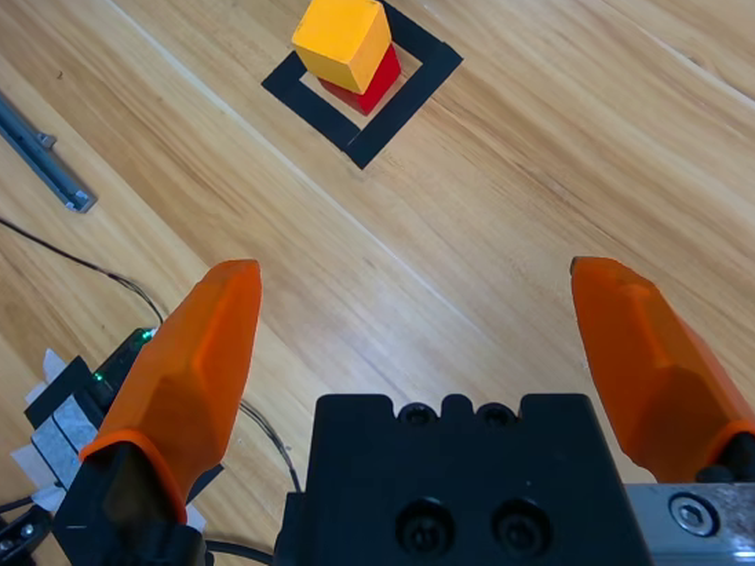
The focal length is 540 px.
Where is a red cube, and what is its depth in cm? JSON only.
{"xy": [375, 87], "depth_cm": 34.9}
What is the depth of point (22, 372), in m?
0.38
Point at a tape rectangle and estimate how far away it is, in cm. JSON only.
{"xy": [402, 102], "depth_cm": 36.7}
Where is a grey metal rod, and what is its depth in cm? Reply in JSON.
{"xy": [17, 127], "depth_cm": 39.8}
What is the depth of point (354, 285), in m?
0.35
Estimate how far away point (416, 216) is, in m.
0.35
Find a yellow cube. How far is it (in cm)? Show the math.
Position in the image: (342, 32)
Edges: (301, 16), (383, 57)
Size in pixels = √((383 - 301)² + (57 - 16)²) = 92 px
Physical size ≈ 5.2 cm
Distance from the camera = focal length · physical size / size in pixels = 540 · 5.2 / 92 = 30.5 cm
